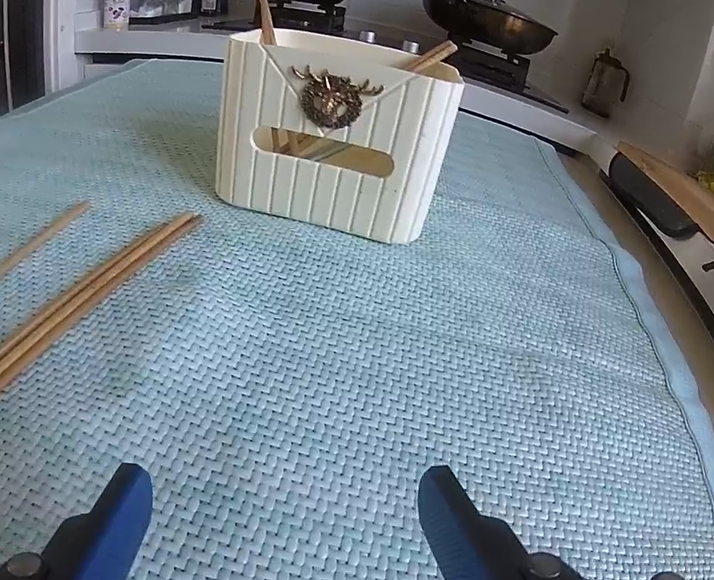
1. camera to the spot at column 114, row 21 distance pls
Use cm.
78.0 centimetres
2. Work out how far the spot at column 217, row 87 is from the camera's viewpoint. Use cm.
63.2 centimetres
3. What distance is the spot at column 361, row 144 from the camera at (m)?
0.299 metres
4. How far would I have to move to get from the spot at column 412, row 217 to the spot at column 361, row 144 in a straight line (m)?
0.064 metres
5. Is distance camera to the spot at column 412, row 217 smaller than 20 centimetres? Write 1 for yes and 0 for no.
0
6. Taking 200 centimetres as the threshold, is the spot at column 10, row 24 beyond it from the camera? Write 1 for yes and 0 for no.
0
